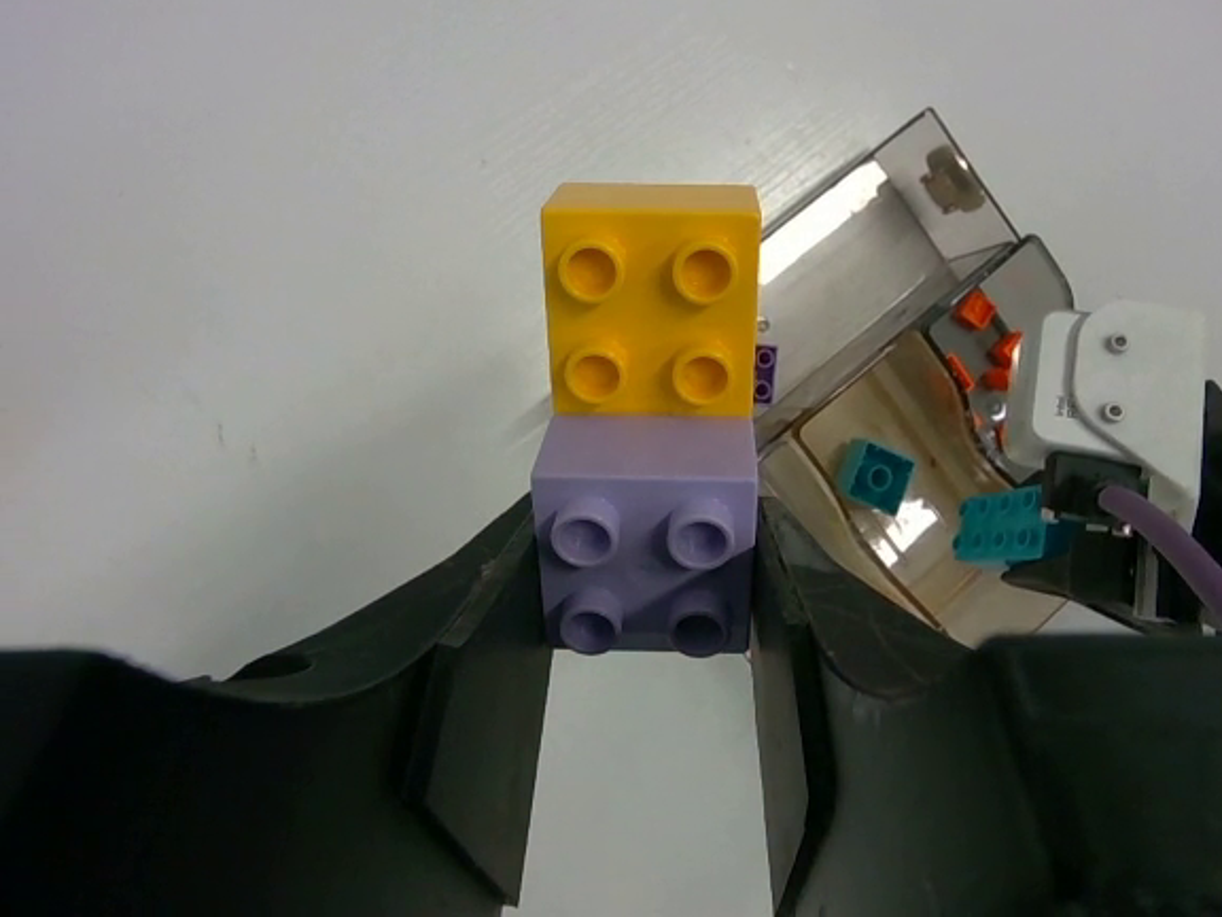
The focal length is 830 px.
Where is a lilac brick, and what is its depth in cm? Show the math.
Location: (641, 497)
Opposite edges: (644, 417), (644, 648)
Apparent span = 648 - 417 = 231 px
True span ≈ 3.6 cm
Depth = focal length · true span / apparent span = 830 · 3.6 / 231 = 12.9 cm
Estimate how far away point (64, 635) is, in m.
0.373
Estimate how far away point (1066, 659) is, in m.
0.034
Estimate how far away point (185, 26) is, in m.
0.379
